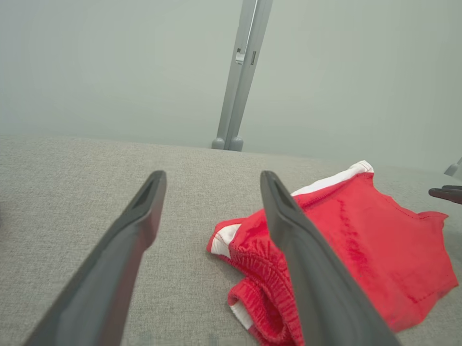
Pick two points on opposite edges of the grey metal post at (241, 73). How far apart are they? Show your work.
Actual size ≈ 7.0 cm
Endpoints: (229, 71), (253, 76)
Size in the image = sqrt((253 - 229)^2 + (76 - 71)^2) = 25 px
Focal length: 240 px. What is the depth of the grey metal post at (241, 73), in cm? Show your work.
Depth = focal length * actual size / size in the image = 240 * 7.0 / 25 = 67.2 cm
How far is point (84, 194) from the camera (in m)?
0.269
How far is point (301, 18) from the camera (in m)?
0.586
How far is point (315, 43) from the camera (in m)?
0.622
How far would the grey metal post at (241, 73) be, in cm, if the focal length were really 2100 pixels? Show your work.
Depth = focal length * actual size / size in the image = 2100 * 7.0 / 25 = 588.0 cm
